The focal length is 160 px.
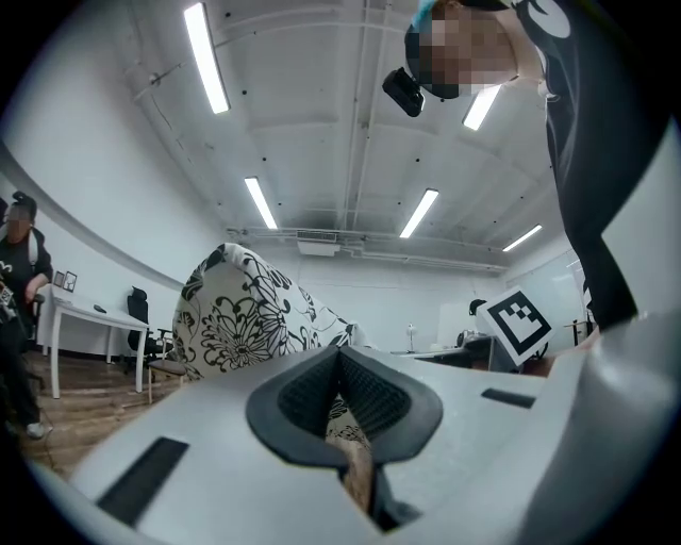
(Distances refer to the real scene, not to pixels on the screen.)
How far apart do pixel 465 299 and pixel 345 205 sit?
13.410 ft

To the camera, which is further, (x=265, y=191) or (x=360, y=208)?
(x=360, y=208)

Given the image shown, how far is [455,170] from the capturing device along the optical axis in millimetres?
2252

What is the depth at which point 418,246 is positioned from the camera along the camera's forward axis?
4115mm

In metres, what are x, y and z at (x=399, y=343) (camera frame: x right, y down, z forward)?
(1.386, 1.681, 3.345)

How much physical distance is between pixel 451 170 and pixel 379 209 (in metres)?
1.636

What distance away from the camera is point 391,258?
364.7 centimetres

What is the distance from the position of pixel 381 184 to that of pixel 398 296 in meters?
2.554

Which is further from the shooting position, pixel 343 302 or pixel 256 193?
pixel 343 302

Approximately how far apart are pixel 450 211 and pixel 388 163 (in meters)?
2.030

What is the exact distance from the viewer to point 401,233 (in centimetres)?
286.9

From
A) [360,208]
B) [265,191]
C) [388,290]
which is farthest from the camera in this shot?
[388,290]

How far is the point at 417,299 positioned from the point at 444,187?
262.3 cm

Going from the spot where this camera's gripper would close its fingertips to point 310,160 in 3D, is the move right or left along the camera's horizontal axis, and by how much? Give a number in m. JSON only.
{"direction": "left", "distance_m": 0.457}

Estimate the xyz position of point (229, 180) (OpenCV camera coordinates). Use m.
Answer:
(-1.961, -1.606, 2.324)

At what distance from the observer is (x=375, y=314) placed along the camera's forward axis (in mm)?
3582

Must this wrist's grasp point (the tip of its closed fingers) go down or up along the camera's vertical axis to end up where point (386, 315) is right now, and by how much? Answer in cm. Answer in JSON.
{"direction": "down", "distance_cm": 101.6}

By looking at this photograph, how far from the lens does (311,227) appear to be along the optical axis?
384.1 centimetres

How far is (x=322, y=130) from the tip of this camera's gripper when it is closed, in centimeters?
257.1

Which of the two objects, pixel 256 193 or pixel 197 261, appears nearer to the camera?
pixel 256 193

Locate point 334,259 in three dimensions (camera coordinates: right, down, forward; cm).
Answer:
(-10.7, -27.2, 403.5)

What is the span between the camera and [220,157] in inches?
73.47

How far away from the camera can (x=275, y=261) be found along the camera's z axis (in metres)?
3.943

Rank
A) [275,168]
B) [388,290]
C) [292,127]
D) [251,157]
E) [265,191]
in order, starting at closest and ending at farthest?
[292,127]
[251,157]
[275,168]
[265,191]
[388,290]

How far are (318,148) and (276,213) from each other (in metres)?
1.803

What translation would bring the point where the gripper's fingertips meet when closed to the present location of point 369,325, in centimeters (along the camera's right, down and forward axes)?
(69.3, 120.5, 337.9)

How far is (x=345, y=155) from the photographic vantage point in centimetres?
214.8
